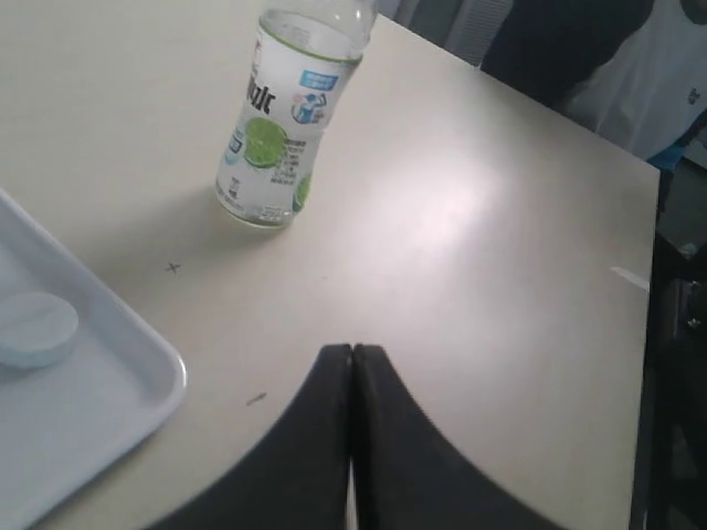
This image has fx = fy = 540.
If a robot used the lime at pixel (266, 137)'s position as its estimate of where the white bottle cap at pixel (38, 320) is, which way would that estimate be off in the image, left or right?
Right.
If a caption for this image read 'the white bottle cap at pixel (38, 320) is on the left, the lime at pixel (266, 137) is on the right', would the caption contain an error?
No.
